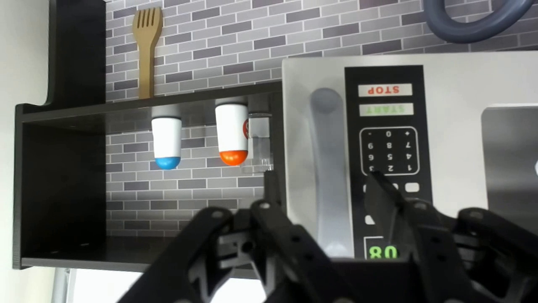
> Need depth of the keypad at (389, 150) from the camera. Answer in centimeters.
The depth is 18.3 centimeters.
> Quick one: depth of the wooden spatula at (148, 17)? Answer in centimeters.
43.5 centimeters or so.
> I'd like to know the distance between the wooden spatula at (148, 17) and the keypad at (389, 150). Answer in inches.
About 15.6 inches.
